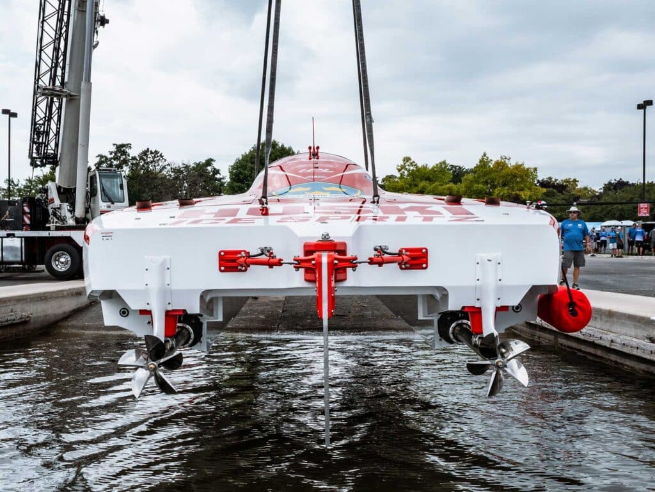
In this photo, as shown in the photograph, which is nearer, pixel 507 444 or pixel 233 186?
pixel 507 444

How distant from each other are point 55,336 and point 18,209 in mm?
10726

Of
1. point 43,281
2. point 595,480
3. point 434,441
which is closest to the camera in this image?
point 595,480

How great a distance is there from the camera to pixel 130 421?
4918mm

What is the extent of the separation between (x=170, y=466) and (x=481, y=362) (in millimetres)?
1955

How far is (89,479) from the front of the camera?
12.3 feet

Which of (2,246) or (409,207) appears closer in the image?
(409,207)

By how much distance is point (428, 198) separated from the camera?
5.96 meters

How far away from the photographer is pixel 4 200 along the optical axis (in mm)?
20469

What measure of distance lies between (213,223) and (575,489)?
2618 mm

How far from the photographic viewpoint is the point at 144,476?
12.5ft

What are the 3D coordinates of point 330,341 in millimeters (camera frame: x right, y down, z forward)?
(36, 1197, 8492)

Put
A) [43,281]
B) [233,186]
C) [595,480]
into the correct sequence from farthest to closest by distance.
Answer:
1. [233,186]
2. [43,281]
3. [595,480]

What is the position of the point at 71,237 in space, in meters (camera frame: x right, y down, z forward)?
(-6.79, -0.23, 17.98)

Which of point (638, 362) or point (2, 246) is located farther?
point (2, 246)

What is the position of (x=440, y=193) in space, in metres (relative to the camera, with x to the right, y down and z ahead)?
(9.59, -4.43, 57.62)

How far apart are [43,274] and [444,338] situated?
18.4 m

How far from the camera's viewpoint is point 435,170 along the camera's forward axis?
6319 centimetres

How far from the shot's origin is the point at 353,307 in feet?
39.2

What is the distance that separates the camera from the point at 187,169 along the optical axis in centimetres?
6394

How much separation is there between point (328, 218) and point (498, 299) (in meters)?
1.20

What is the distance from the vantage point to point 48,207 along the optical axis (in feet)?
62.6

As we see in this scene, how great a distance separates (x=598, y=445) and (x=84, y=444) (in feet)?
10.8
